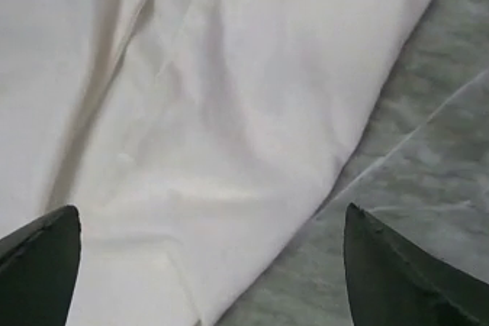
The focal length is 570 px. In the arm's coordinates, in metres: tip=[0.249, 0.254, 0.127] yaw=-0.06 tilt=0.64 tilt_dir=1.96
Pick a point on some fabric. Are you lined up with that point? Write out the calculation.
Fabric: pixel (154, 7)
Going straight down, the gripper lands at: (297, 118)
Gap right in the picture ~ -0.066 m
Gap up in the picture ~ 0.047 m
Picture right, in the arm's axes = (cos(yaw), sin(yaw)) = (cos(-0.06), sin(-0.06)) = (0.998, -0.060)
Picture up, in the arm's axes = (-sin(yaw), cos(yaw)) = (0.060, 0.998)
Move = gap right * picture right + gap up * picture up = -0.066 * (0.998, -0.060) + 0.047 * (0.060, 0.998) = (-0.063, 0.051) m
Goal = tip + move = (0.249, 0.254) + (-0.063, 0.051) = (0.186, 0.305) m
Distance to move = sqrt((-0.063)**2 + 0.051**2) = 0.081 m
Lined up (within 0.02 m)? 0.081 >= 0.02, so no
